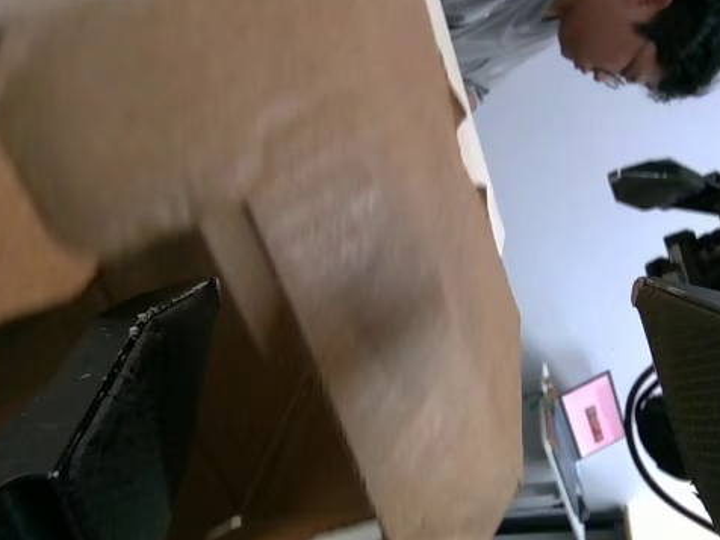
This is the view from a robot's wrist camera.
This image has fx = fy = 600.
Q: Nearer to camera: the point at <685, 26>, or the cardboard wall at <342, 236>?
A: The cardboard wall at <342, 236> is nearer the lens.
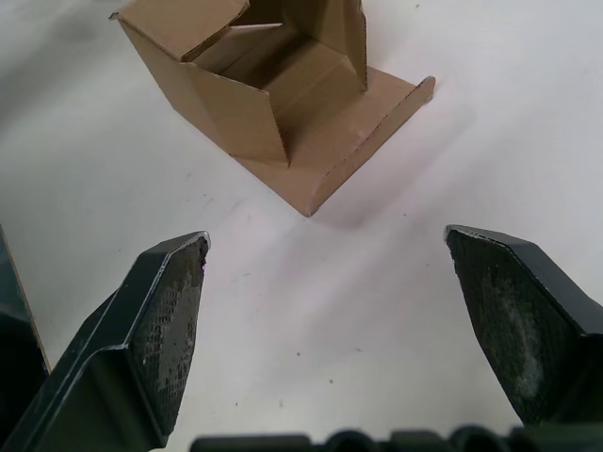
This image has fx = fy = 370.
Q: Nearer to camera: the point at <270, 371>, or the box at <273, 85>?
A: The point at <270, 371> is nearer the lens.
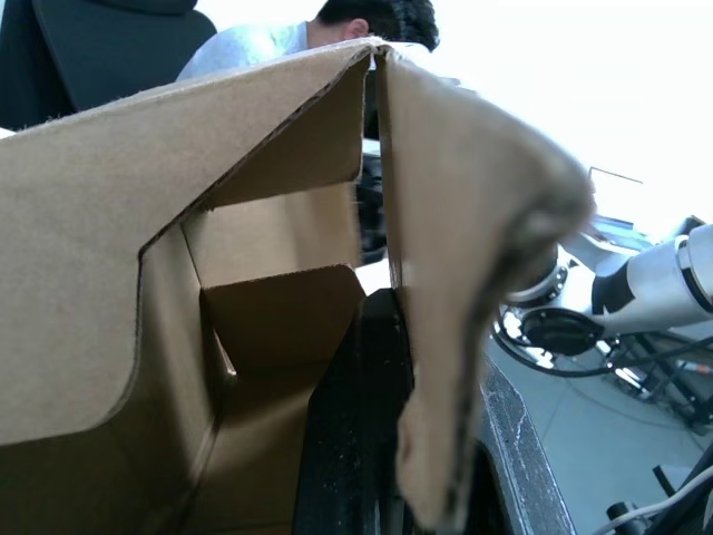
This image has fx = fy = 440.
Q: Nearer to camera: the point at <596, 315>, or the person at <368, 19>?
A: The point at <596, 315> is nearer the lens.
